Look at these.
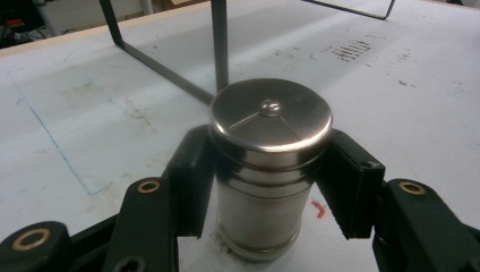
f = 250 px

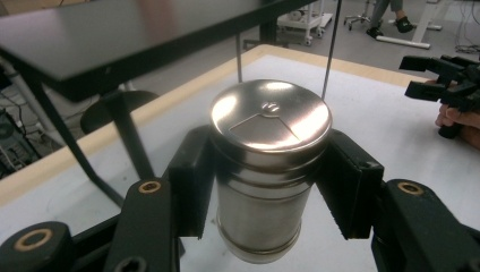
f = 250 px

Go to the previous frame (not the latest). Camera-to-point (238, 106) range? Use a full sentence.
The distance from the camera to point (238, 106) is 80 millimeters.

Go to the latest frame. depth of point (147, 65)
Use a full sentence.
Along the camera's viewing axis, point (147, 65) is 154 millimeters out.

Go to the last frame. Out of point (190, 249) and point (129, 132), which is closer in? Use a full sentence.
Of point (129, 132) and point (190, 249), the one nearer the lens is point (129, 132).

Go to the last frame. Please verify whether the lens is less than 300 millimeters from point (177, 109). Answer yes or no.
No.

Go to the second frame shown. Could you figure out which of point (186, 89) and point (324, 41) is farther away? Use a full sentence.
Seen from the camera, of point (186, 89) and point (324, 41) the further one is point (324, 41).

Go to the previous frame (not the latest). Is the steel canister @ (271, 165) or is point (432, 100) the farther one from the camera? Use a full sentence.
Between the steel canister @ (271, 165) and point (432, 100), the object deeper in the scene is point (432, 100).

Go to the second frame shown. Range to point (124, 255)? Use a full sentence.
The distance between the lens and point (124, 255) is 47 millimeters.

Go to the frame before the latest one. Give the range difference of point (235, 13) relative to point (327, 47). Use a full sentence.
The depth of point (235, 13) exceeds that of point (327, 47) by 95 millimeters.

